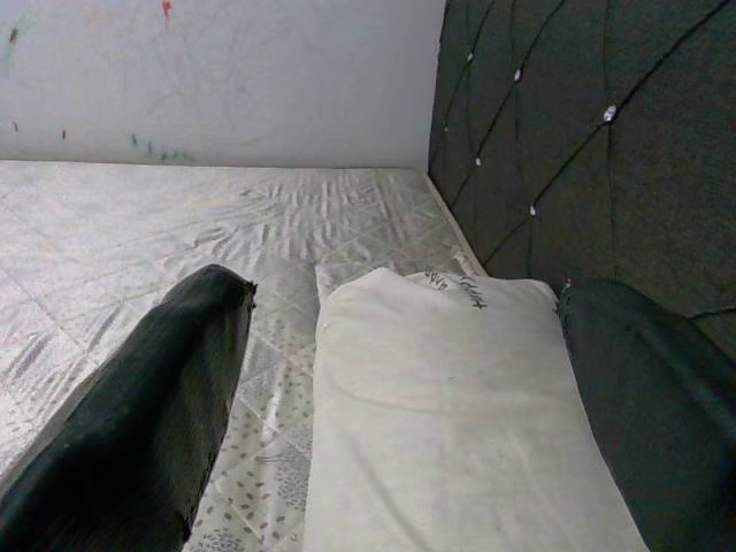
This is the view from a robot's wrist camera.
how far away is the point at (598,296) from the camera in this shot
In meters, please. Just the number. 0.090
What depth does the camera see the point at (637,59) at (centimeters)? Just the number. 47.7
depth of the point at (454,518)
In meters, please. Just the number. 0.323
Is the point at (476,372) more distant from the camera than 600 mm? No
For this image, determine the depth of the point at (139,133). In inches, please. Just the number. 51.5
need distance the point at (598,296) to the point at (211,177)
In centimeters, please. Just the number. 128.3
